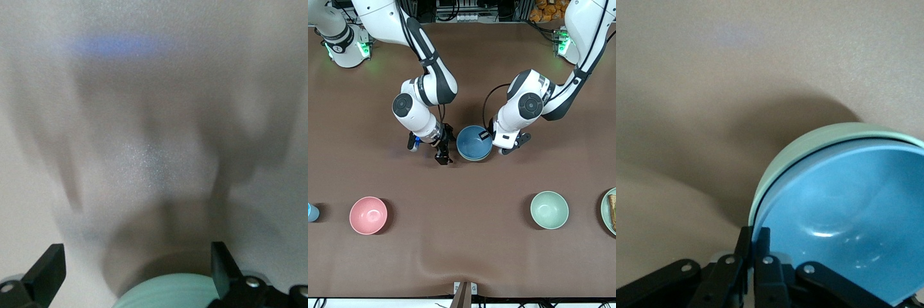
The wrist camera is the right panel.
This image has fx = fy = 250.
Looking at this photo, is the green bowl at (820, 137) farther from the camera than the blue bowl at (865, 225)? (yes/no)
No
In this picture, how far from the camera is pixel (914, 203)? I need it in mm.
169 mm
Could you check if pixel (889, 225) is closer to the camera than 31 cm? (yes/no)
Yes
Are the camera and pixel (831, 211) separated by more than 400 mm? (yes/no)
No
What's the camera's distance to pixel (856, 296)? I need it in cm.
9.2 cm
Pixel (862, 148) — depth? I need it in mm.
122 mm
